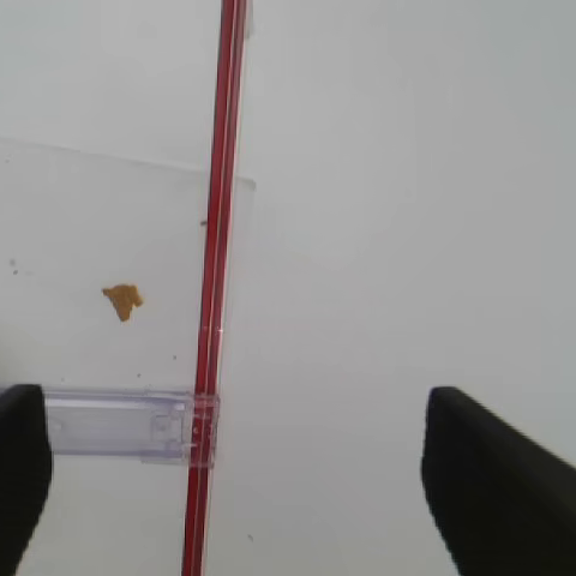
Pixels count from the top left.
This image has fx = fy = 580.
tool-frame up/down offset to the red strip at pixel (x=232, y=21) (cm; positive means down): -8
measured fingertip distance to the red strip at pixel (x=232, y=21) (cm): 20
